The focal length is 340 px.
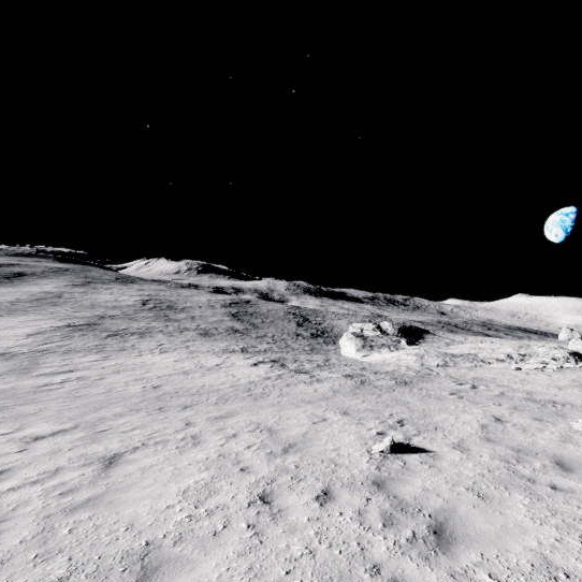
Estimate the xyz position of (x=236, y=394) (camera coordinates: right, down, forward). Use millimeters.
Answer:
(-2430, 4731, 15317)

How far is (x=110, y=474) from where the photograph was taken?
23.6ft

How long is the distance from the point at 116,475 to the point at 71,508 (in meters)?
1.30

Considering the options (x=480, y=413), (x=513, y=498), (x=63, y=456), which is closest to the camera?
(x=513, y=498)

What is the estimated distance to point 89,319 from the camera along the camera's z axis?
55.2 meters

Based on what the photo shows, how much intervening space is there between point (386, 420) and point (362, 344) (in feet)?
116

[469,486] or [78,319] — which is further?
[78,319]

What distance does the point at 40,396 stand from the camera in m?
14.9

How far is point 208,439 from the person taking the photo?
366 inches

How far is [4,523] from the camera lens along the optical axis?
543 cm

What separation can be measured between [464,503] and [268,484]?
3473 millimetres

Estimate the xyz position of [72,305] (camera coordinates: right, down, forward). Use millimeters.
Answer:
(-41735, 3102, 66168)

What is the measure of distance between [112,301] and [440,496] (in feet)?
267

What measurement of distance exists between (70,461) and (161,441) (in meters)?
2.06

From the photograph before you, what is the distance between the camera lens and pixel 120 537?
4.98m

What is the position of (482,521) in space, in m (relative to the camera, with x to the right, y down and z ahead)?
(2.91, 3.52, 5.06)

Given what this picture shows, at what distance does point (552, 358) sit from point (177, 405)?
3526cm

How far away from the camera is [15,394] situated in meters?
15.4

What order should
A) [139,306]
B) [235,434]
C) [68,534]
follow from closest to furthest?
[68,534] < [235,434] < [139,306]

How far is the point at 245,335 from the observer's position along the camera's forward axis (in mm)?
54556

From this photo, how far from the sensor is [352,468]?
23.5 feet

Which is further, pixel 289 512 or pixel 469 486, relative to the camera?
pixel 469 486

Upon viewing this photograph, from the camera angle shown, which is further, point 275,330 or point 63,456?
point 275,330
